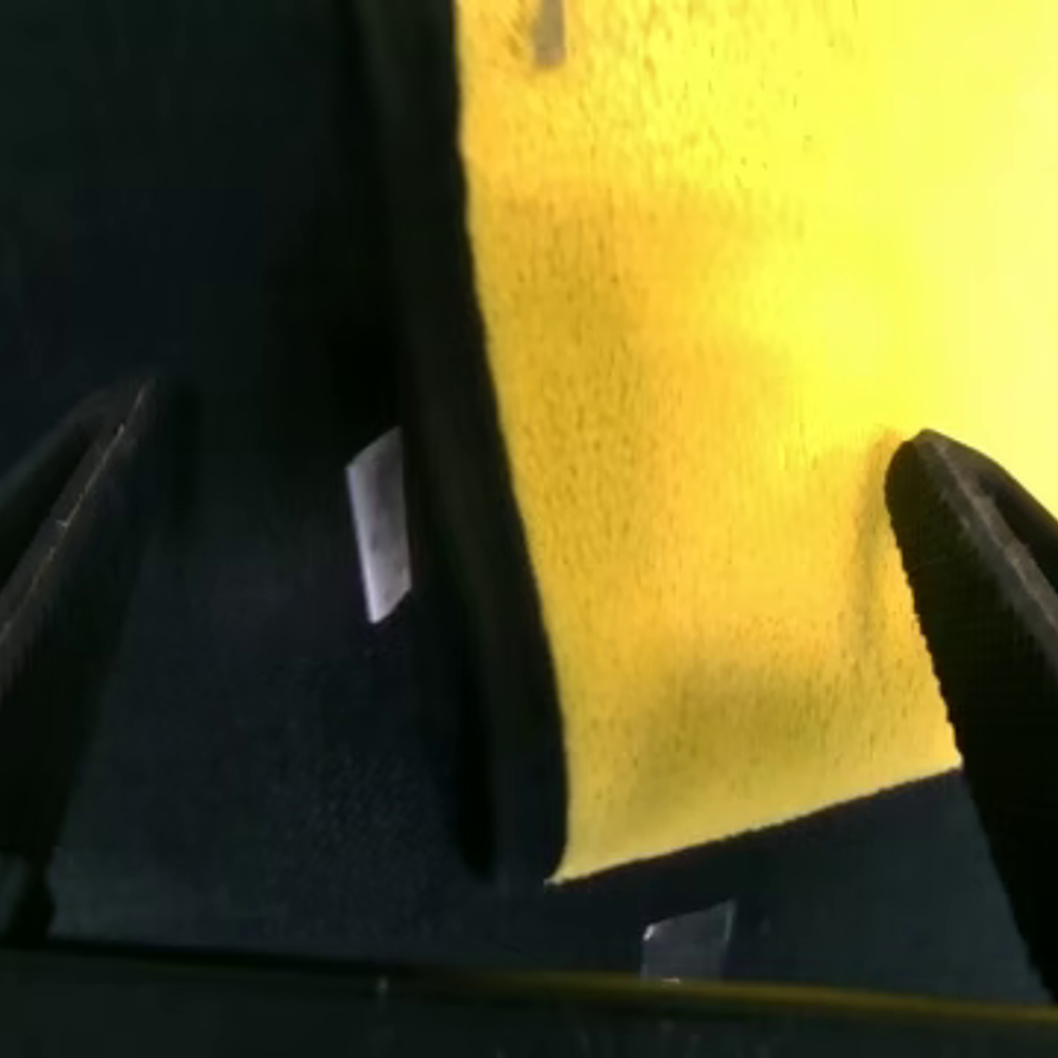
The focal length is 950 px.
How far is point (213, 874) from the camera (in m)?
0.143
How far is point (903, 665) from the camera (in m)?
0.137
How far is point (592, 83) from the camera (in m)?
0.111
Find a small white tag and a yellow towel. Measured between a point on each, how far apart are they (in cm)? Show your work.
Small white tag: at (374, 471), depth ~ 13.8 cm
Yellow towel: at (994, 221), depth ~ 13.5 cm
Gap in the image plane ~ 9.6 cm
Depth gap = 13.8 - 13.5 = 0.3 cm
Distance = sqrt(gap in the image plane**2 + depth gap**2) = sqrt(9.6**2 + 0.3**2) = 9.6 cm
